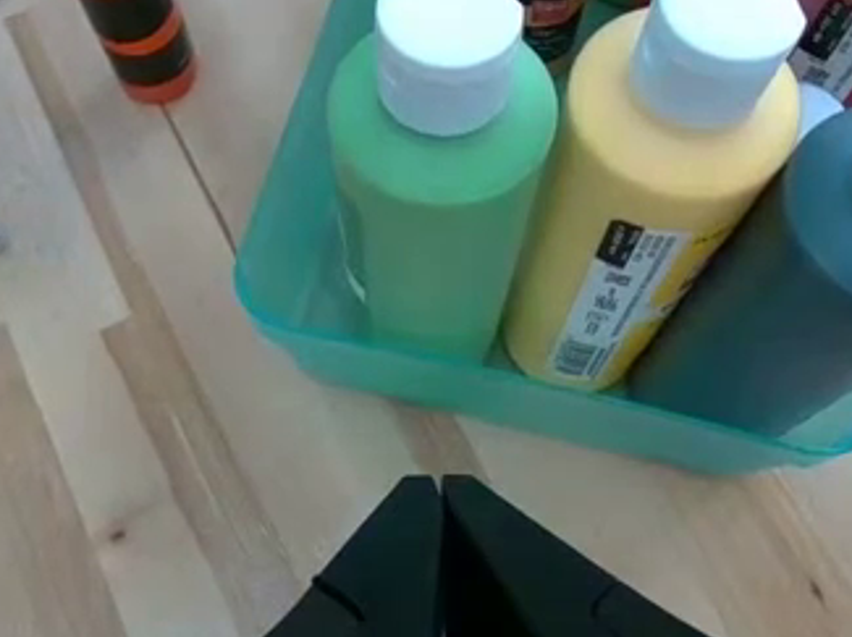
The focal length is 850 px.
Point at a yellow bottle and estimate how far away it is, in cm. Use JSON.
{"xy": [682, 103], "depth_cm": 16.4}
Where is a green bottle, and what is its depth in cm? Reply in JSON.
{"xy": [444, 100], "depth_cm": 15.8}
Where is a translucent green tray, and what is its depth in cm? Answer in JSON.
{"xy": [292, 284], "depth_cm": 30.0}
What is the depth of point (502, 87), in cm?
16.1
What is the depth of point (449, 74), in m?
0.151
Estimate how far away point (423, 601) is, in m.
0.071
